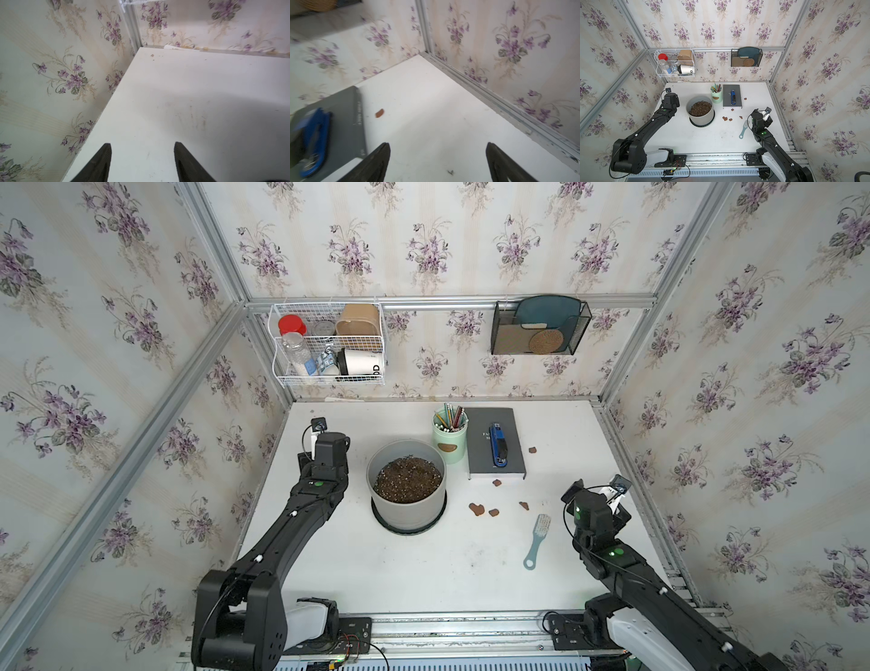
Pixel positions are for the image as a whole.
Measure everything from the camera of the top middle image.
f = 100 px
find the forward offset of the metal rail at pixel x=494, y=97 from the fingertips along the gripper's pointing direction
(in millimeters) 227 mm more.
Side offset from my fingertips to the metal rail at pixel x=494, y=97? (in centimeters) Just about 19.1 cm right.
